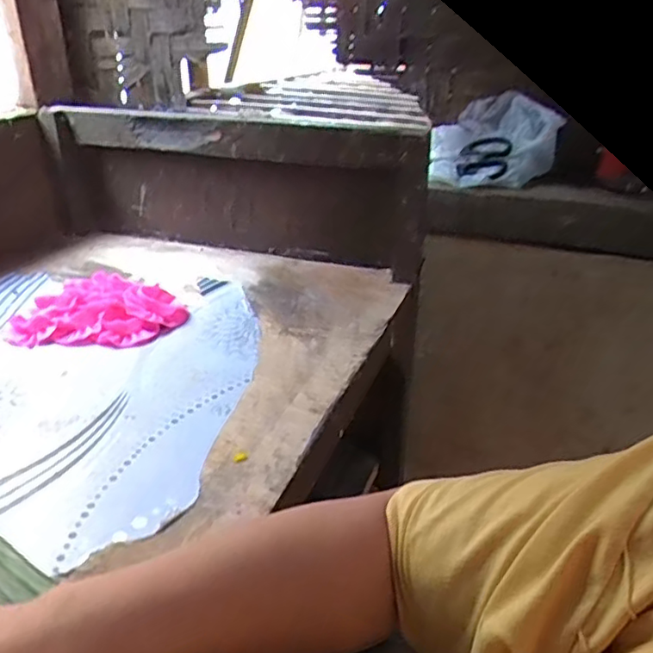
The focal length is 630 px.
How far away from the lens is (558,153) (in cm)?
76.3

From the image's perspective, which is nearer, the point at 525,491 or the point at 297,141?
the point at 525,491

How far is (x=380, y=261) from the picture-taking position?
0.805 meters

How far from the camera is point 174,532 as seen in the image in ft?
1.368

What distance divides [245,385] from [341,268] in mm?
276

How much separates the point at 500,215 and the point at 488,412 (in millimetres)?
282

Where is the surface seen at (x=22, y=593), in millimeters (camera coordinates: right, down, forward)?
(-175, 154, 360)

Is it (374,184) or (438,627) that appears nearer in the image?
(438,627)

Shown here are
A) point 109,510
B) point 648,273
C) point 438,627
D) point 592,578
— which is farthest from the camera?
point 648,273

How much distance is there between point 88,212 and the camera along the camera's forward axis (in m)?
0.990

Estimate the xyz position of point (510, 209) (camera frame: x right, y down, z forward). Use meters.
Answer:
(0.231, -0.147, 0.787)

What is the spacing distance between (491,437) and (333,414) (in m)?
0.440

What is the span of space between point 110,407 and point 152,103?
2.212 ft

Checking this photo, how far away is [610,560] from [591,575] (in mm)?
10

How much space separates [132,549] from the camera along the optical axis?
0.404 metres

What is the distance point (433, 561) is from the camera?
30.5cm

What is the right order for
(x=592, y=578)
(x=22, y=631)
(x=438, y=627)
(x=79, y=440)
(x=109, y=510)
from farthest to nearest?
(x=79, y=440) → (x=109, y=510) → (x=438, y=627) → (x=22, y=631) → (x=592, y=578)

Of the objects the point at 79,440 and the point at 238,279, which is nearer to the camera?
the point at 79,440

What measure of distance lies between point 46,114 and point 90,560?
0.695m

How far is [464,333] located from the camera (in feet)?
2.762

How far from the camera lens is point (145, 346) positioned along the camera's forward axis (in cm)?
64.0

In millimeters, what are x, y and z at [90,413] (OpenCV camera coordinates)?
(-203, 75, 536)

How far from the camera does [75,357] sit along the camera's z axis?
0.614 metres
